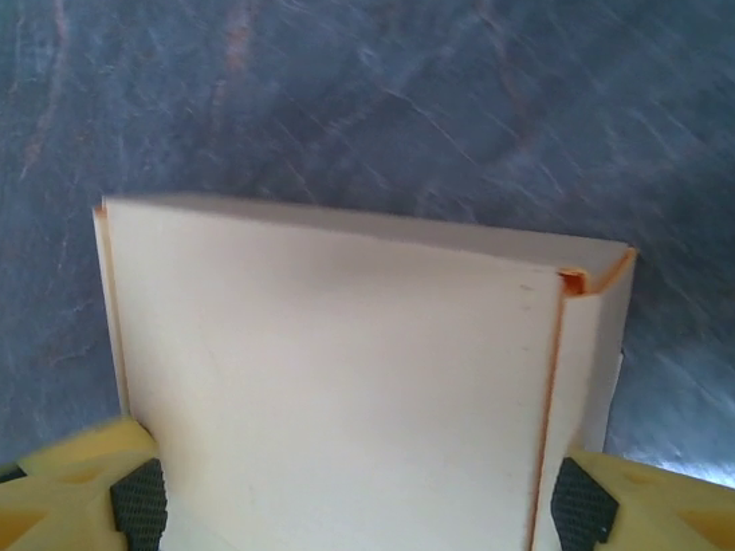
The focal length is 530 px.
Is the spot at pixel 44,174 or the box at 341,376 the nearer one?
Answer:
The box at 341,376.
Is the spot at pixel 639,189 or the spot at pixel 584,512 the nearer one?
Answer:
The spot at pixel 584,512.
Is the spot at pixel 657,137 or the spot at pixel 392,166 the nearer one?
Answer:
The spot at pixel 657,137.
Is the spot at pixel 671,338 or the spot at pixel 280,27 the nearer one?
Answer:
The spot at pixel 671,338.
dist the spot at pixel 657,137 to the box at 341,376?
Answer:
roughly 8.5 cm
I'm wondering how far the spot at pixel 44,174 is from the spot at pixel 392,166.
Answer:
Best guess: 21.1 cm.
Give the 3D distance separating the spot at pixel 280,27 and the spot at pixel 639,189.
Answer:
Approximately 11.1 cm.
